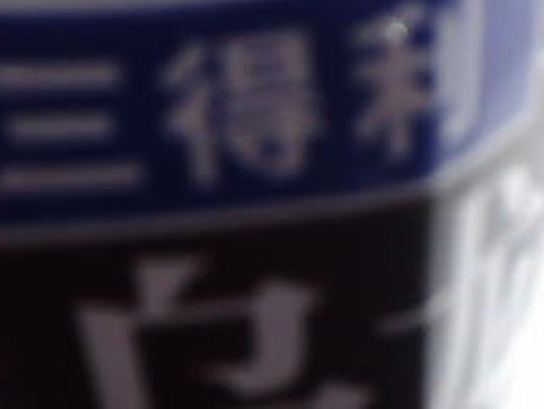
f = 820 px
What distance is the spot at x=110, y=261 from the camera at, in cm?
7.0cm
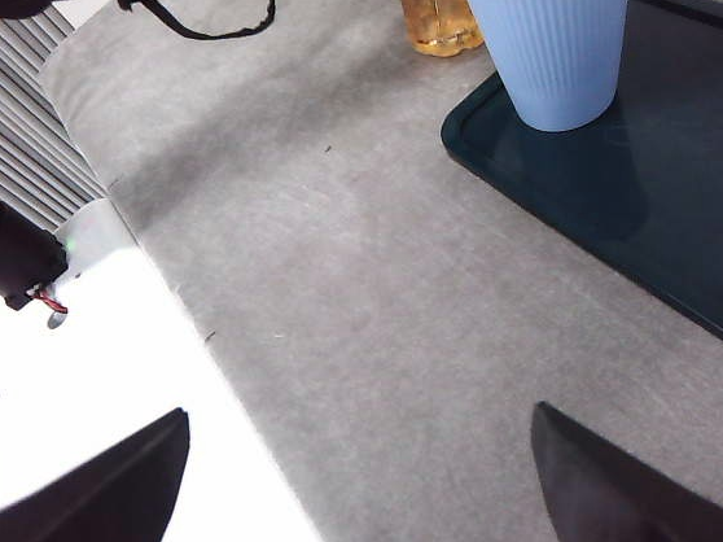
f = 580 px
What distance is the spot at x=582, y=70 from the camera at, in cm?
30.1cm
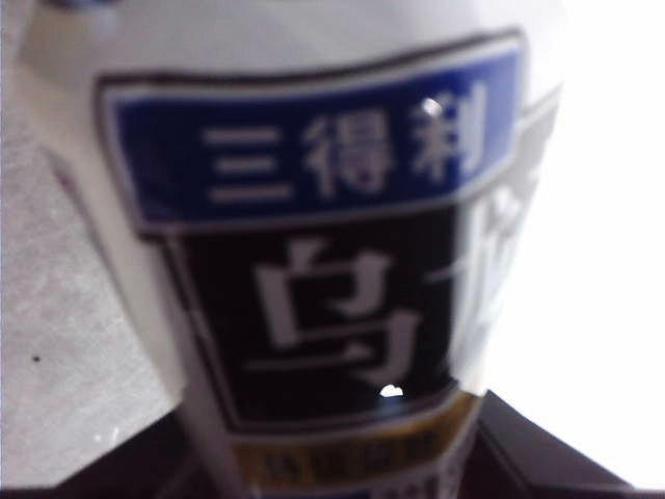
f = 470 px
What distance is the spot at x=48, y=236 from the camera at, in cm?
23.0cm
